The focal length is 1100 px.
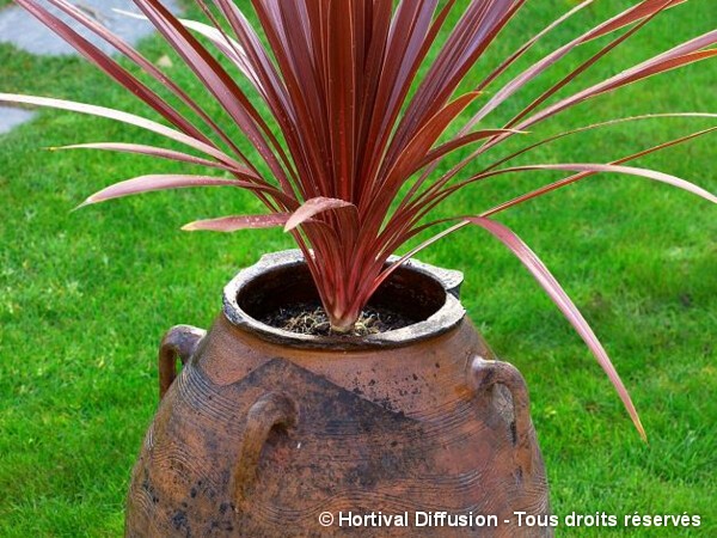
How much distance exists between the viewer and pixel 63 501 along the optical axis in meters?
2.72

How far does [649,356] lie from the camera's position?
3.31 meters

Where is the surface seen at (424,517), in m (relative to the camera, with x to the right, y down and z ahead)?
(0.10, 0.38, 1.66)

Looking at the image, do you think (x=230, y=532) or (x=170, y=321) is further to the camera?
(x=170, y=321)

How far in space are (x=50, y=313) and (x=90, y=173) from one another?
0.91 metres

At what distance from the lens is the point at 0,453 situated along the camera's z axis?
9.48ft

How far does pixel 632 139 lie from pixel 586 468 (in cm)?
217

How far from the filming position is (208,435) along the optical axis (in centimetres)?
172

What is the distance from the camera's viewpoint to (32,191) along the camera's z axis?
4148 millimetres

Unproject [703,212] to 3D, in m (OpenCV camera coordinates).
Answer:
(1.29, -0.21, 4.09)

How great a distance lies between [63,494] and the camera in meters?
2.76

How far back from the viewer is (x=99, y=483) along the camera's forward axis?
2.78 m

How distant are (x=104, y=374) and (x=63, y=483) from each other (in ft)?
1.53

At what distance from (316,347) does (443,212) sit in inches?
96.8

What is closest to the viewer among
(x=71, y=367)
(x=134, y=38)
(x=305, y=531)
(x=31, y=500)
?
(x=305, y=531)

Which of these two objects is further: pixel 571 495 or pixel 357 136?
pixel 571 495

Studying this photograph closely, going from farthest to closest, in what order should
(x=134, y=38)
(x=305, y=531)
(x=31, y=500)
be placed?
(x=134, y=38), (x=31, y=500), (x=305, y=531)

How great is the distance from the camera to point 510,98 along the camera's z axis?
504 cm

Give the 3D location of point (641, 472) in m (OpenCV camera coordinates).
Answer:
(0.73, 0.52, 2.82)

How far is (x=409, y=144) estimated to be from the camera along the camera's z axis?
158 centimetres

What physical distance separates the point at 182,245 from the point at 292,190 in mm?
2123

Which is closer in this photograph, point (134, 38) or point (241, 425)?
point (241, 425)

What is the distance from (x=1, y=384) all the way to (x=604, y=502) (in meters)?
1.72
